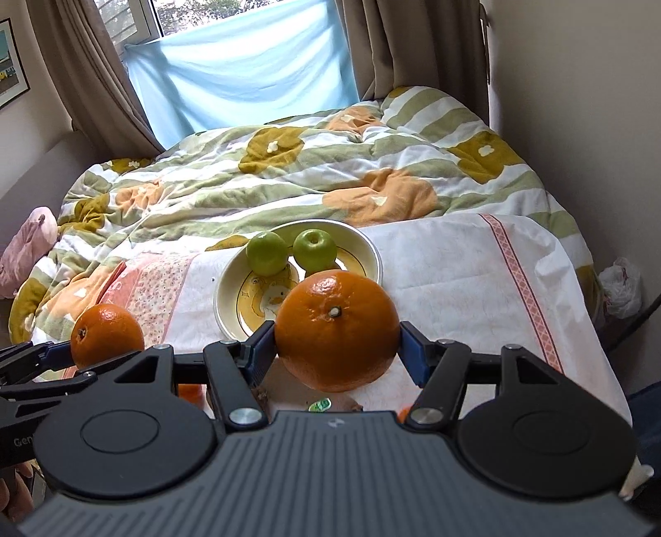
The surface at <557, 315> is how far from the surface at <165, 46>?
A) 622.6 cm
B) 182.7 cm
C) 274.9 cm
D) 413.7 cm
B)

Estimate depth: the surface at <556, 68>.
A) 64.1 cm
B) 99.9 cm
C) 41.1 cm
A)

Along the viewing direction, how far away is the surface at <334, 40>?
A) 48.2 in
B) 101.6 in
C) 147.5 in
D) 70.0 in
A)

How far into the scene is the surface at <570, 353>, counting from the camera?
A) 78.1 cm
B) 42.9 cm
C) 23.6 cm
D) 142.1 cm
C)

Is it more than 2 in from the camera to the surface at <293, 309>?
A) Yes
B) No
A)

